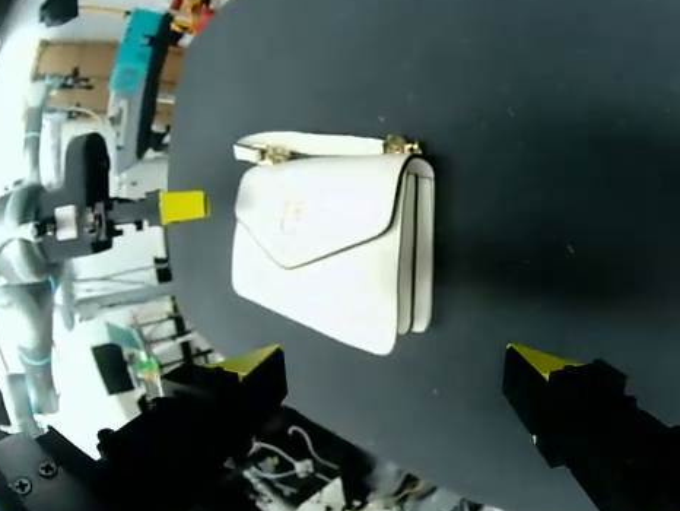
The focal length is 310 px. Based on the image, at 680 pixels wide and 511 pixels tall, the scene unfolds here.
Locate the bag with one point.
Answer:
(336, 243)

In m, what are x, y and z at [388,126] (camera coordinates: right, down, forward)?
(0.038, -0.107, 0.238)

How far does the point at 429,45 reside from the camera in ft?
0.66

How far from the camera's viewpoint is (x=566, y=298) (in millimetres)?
161

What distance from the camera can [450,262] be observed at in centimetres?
21.8

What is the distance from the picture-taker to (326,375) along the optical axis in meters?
0.34

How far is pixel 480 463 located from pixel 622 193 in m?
0.25

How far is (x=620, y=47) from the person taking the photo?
0.10 meters

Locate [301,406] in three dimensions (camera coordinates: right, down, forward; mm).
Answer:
(-60, 206, 389)

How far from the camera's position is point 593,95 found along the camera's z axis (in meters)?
0.13

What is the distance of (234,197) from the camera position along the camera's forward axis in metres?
0.42

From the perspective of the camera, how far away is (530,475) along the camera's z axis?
0.602ft

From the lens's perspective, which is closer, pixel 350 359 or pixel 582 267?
pixel 582 267

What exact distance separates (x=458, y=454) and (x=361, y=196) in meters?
0.25

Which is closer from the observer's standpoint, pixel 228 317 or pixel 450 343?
pixel 450 343

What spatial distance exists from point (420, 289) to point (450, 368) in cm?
7.3

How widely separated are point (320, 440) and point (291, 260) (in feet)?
3.94
